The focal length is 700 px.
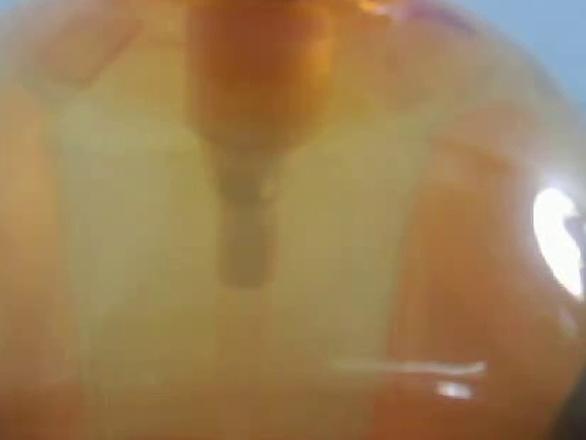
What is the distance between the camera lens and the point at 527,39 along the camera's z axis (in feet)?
1.694

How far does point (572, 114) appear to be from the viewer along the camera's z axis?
1.785 ft

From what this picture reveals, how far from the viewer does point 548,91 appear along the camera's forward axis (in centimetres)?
54.2

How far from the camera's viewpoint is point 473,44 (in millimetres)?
511

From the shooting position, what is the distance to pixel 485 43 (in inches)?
20.15
